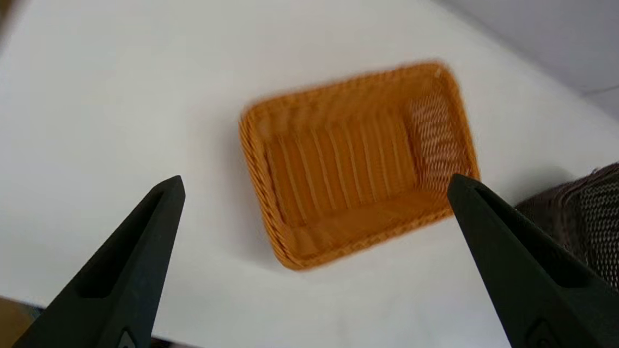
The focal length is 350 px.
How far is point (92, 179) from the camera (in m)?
0.401
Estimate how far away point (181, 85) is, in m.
0.430
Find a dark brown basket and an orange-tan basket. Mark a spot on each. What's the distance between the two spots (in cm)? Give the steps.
Dark brown basket: pixel (584, 211), depth ≈ 61.0 cm
Orange-tan basket: pixel (357, 145), depth ≈ 48.9 cm
Offset across the image ≈ 43.3 cm
Depth offset = 61.0 - 48.9 = 12.1 cm
Total distance = sqrt(offset across the image^2 + depth offset^2) = sqrt(43.3^2 + 12.1^2) = 45.0 cm
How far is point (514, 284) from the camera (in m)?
0.089
